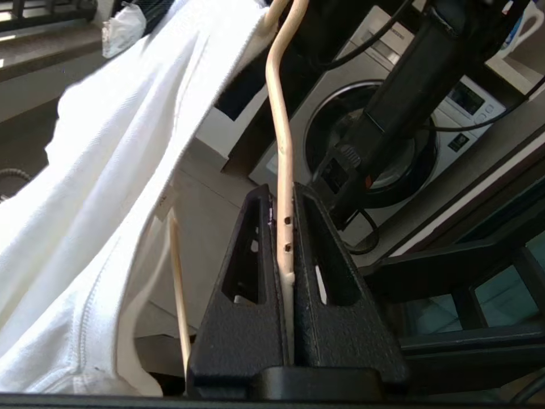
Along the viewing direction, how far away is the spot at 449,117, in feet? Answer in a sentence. The camera sees the spot at 449,117 at a depth of 4.1 ft.
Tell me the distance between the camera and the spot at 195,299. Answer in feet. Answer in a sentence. The range from the camera to the spot at 195,299 is 3.5 ft.
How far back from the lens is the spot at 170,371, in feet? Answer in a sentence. Relative to the camera, the spot at 170,371 sits at a depth of 2.1 ft.
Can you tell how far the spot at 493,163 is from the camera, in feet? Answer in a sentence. The spot at 493,163 sits 4.3 ft from the camera.
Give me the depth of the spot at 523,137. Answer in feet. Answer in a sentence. The photo places the spot at 523,137 at a depth of 4.1 ft.
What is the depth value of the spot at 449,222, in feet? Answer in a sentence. Measured from the camera, the spot at 449,222 is 4.7 ft away.
